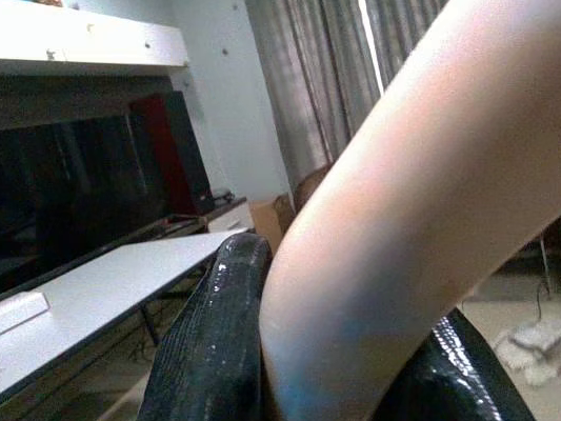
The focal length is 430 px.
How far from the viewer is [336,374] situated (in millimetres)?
59

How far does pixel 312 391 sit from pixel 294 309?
0.01 m

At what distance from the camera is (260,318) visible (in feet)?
0.21

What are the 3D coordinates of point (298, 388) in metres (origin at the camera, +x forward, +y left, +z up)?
(0.061, -0.002, -0.025)

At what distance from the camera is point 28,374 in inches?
30.47

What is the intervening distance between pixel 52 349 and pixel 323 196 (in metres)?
0.96

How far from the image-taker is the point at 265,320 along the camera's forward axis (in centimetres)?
6.3

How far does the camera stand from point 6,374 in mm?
799

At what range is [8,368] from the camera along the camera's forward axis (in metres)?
0.82

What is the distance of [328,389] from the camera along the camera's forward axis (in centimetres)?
6.0

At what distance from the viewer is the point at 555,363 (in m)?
1.24

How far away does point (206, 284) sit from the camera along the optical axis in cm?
7.2

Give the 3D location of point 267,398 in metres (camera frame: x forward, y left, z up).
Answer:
(0.064, 0.002, -0.028)

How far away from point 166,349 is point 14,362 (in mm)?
983

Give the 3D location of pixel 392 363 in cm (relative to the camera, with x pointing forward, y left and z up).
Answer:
(5.9, -1.5, -2.1)

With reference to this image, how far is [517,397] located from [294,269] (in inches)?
1.38
